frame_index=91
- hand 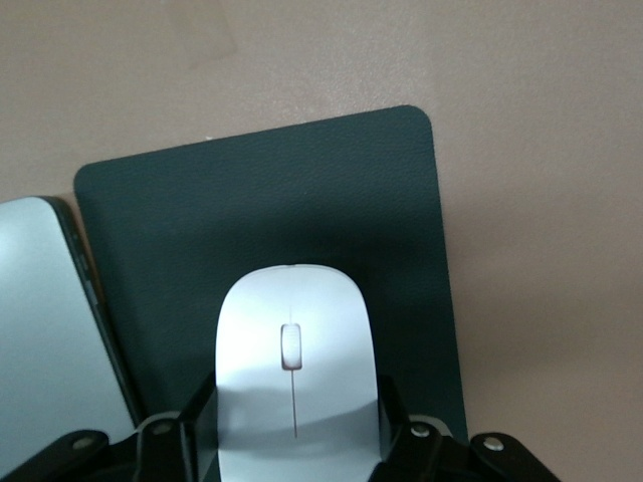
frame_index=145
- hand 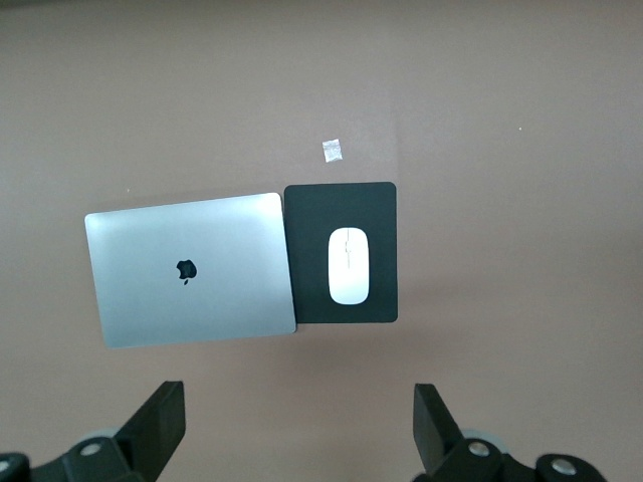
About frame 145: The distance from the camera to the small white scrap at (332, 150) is 56.0 cm.
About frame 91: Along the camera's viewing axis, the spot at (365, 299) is 18.0 cm out.
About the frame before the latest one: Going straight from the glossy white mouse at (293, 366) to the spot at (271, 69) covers 12.0 cm.
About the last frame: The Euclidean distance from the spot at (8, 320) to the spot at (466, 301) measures 72.2 cm.
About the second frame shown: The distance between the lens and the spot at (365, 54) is 54.2 cm.
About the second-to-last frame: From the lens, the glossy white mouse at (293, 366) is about 13.4 cm away.
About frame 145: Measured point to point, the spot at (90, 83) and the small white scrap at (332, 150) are 37.2 cm apart.
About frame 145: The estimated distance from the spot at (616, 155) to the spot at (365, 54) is 37.5 cm.
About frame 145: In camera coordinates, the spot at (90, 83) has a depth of 57.2 cm.
